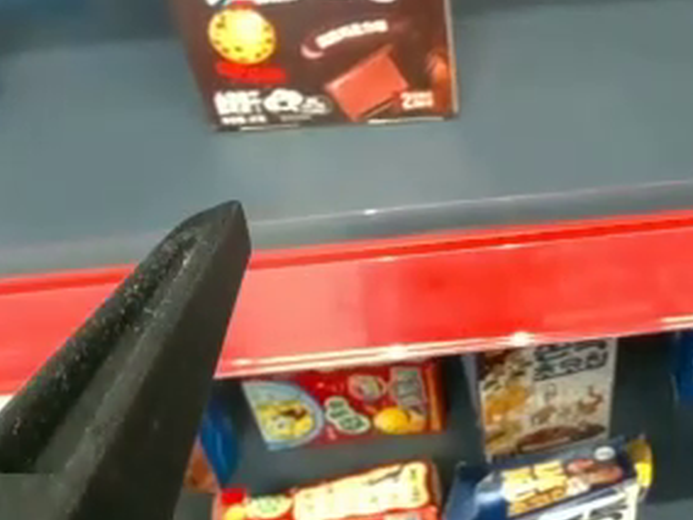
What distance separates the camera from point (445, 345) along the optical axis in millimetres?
265

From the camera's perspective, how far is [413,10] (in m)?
0.263

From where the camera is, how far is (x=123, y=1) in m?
0.373

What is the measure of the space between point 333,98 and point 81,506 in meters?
0.221

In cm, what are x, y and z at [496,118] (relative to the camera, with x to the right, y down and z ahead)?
(5.4, -5.0, 28.2)

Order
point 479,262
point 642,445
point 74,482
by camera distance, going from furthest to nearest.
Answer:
point 642,445
point 479,262
point 74,482

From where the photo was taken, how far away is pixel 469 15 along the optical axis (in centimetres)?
33.2

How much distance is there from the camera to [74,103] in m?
0.323

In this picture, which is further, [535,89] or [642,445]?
[642,445]

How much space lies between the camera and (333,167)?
0.275 metres

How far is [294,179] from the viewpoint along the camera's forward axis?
273mm

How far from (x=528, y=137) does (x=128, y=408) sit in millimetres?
210

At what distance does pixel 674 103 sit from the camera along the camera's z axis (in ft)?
0.893

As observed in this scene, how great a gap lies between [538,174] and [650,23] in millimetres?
105

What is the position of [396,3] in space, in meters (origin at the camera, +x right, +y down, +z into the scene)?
(0.017, -0.083, 0.261)

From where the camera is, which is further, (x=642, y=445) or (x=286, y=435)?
(x=286, y=435)

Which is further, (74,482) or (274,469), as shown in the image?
(274,469)

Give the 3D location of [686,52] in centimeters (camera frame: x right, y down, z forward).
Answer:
(13.1, -8.1, 29.3)

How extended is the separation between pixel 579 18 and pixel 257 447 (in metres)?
0.436

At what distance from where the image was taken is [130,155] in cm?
29.4

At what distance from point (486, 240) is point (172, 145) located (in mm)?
118

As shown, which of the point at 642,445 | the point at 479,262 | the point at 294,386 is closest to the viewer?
the point at 479,262

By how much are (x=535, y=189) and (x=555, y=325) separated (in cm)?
4.6
